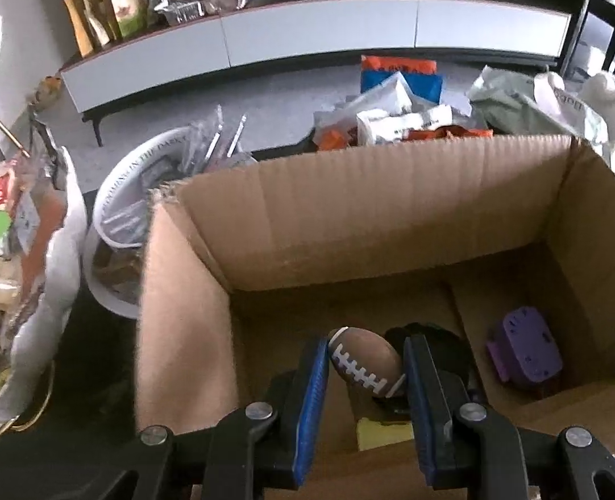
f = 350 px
Q1. What distance is pixel (x=340, y=496) from the camera at?
A1. approx. 9.8 cm

Q2. What distance is pixel (x=453, y=71) from the camera at?
A2. approx. 120.0 cm

Q3. What distance is pixel (x=457, y=289) from the camera at?
A3. approx. 24.7 cm

Q4. What distance is pixel (x=217, y=393) from the camera at?
A4. approx. 15.0 cm

Q5. What distance is pixel (x=360, y=130) from the camera at?
A5. approx. 24.3 cm

Q6. What distance is pixel (x=317, y=13) from the camera at?
A6. approx. 94.2 cm

Q7. What's the z-distance of pixel (x=123, y=318) from the camera?
A7. approx. 29.4 cm

